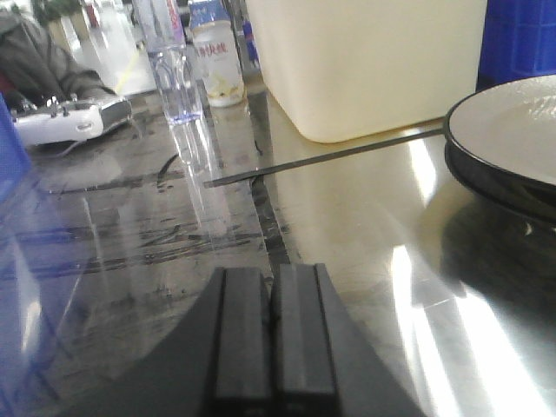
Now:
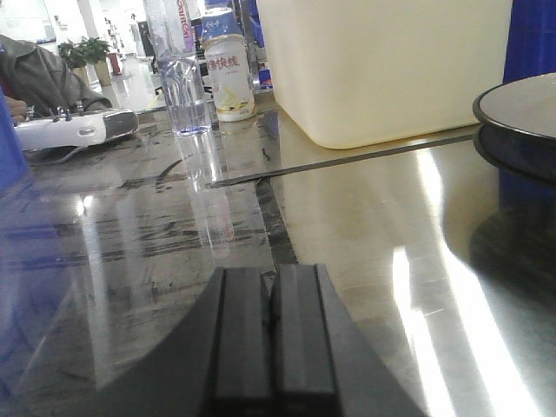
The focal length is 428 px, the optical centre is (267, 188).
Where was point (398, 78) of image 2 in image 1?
[380, 78]
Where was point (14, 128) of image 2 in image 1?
[13, 124]
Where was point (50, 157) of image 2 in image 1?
[51, 150]
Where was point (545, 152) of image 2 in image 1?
[500, 179]
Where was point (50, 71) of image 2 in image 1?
[36, 45]
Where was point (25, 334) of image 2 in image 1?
[62, 341]
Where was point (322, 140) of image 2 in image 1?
[311, 134]
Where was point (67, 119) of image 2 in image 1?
[64, 114]
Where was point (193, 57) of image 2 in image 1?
[182, 46]
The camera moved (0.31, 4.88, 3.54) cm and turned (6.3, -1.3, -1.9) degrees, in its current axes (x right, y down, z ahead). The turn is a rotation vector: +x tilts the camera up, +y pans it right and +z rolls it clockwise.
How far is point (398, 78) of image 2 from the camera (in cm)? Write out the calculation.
In image 1: (380, 78)
Lens distortion: small
Corrected for the turn = (380, 78) rotated by (-6.3, 1.3, 1.9) degrees = (391, 130)
Shift in y = 130 - 78 = 52 px
Pixels from centre = 130 - 188 = -58 px
Depth = (focal length · move down - pixels from centre · move ahead) / shift = (428 · 4.88 - (-58) · 3.54) / 52 = (2088.64 - (-205.32)) / 52 = 2293.96 / 52 = 44.1 cm
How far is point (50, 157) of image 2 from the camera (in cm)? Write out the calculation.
In image 1: (51, 150)
Lens distortion: small
Corrected for the turn = (51, 150) rotated by (-6.3, 1.3, 1.9) degrees = (65, 190)
Shift in y = 190 - 157 = 33 px
Pixels from centre = 190 - 188 = 2 px
Depth = (focal length · move down - pixels from centre · move ahead) / shift = (428 · 4.88 - 2 · 3.54) / 33 = (2088.64 - 7.08) / 33 = 2081.56 / 33 = 63.1 cm
